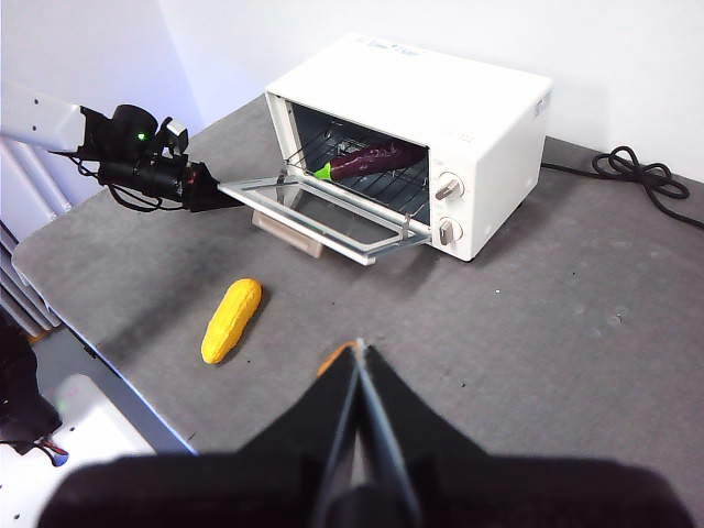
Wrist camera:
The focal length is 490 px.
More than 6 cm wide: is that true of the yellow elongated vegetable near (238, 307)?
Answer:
no
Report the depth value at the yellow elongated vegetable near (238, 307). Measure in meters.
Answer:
about 0.670 m
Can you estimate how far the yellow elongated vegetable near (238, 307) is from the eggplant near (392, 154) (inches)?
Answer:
about 11.7 in
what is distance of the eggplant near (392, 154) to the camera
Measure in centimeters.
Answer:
about 68.5 cm
